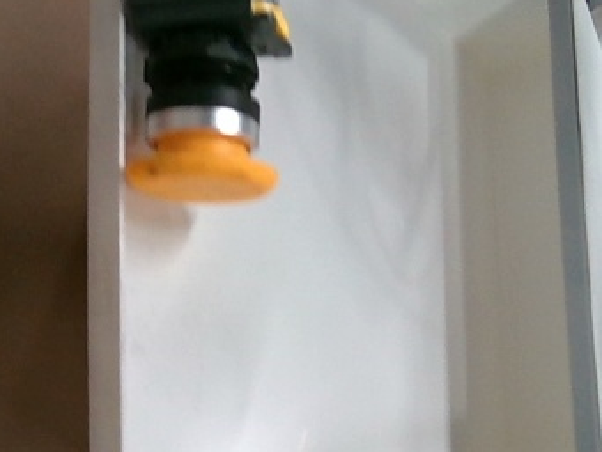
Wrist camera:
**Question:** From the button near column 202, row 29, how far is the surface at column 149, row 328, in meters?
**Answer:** 0.081m

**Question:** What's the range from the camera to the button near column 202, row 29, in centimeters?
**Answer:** 17.0cm

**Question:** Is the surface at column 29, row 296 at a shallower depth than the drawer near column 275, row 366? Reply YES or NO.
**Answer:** NO

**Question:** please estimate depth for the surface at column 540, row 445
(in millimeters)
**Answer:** 330mm

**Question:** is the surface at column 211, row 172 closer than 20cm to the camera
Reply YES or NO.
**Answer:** YES

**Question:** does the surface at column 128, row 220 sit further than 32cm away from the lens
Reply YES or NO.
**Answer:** NO

